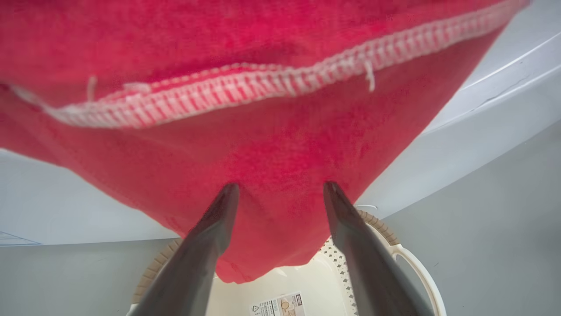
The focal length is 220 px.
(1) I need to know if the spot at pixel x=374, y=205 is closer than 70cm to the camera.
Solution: Yes.
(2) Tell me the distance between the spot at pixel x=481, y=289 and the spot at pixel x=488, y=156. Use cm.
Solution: 39.3cm.
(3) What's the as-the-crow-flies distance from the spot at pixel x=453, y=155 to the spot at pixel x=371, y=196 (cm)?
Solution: 9.9cm.
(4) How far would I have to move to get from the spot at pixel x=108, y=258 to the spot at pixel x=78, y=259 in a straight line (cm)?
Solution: 4.1cm.
